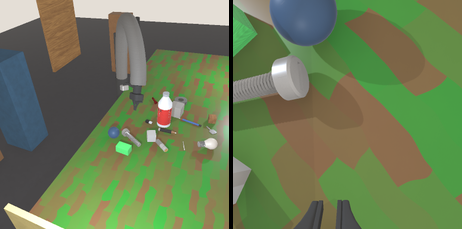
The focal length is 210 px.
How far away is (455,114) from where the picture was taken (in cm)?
16.9

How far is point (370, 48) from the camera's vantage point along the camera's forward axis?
19.5 cm

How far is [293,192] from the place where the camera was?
20.2 centimetres

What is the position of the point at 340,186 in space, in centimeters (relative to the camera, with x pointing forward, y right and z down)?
(19.0, -0.7, 6.4)

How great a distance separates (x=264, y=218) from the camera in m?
0.208

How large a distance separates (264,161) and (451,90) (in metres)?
0.184

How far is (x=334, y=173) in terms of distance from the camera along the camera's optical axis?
193 mm

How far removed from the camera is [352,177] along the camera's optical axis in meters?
0.188

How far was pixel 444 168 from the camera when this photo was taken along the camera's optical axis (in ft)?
0.550

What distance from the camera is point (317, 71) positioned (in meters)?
0.208

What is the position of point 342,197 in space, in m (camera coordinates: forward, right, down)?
(0.189, -0.005, 0.073)

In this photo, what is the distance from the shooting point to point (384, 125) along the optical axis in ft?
0.605

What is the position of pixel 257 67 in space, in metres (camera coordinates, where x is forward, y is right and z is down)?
(0.229, -0.097, -0.051)
